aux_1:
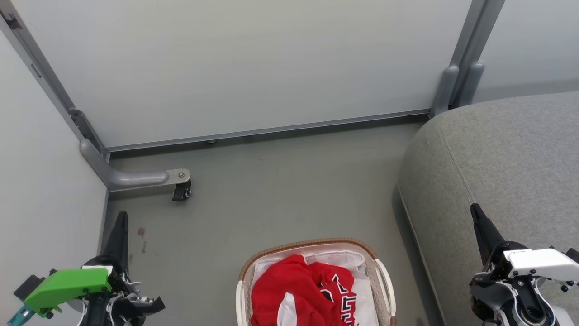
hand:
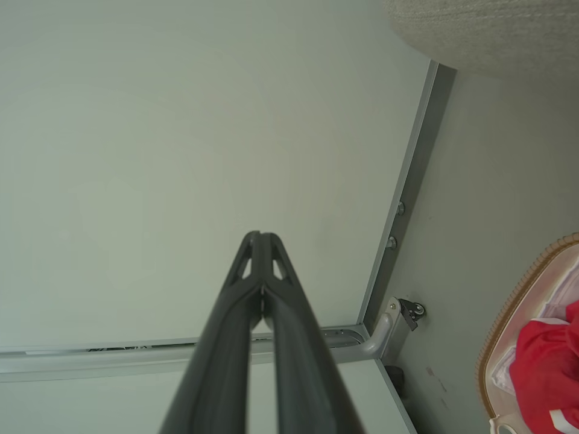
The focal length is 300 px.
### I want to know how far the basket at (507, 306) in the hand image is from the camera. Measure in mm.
394

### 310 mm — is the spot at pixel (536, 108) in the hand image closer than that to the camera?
no

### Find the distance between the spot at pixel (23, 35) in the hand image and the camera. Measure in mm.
439

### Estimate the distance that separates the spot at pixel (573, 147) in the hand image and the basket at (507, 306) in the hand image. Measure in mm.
256

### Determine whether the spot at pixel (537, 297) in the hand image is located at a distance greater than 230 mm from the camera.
yes

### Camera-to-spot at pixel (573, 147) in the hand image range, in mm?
452

